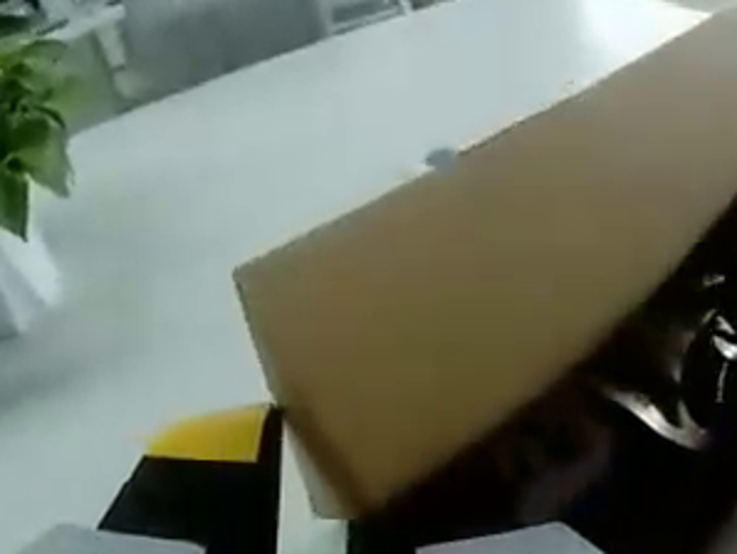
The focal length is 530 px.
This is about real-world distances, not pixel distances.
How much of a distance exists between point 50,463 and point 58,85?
1.112 ft

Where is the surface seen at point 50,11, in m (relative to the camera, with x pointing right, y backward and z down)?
(-3.047, -3.896, -2.485)

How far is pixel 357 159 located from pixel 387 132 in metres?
0.07

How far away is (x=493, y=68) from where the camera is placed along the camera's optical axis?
27.79 inches

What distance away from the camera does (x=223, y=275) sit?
454 mm

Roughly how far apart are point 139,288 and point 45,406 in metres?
0.15

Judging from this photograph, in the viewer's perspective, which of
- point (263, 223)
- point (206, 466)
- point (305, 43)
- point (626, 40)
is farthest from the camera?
point (305, 43)

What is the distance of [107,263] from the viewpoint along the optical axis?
501mm

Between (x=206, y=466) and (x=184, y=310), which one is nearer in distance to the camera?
(x=206, y=466)

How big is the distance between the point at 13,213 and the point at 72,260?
234mm

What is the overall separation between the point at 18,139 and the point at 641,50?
0.81 metres

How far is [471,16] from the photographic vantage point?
36.90 inches

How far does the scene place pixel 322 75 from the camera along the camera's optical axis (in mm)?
823

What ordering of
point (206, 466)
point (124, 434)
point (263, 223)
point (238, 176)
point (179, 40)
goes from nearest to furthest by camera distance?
point (206, 466), point (124, 434), point (263, 223), point (238, 176), point (179, 40)

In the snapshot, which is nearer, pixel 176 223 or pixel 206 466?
pixel 206 466

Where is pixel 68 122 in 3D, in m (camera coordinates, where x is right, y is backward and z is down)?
(-0.287, -0.427, -0.141)

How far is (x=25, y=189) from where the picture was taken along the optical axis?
31.2 centimetres

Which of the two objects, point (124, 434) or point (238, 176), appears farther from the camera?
point (238, 176)

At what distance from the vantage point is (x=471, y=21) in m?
0.92

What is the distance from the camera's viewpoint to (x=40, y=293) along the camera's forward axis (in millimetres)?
446

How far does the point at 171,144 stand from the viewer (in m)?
0.72

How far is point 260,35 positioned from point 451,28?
1.372ft

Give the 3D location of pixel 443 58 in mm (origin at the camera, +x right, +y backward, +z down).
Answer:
(126, -771, -338)
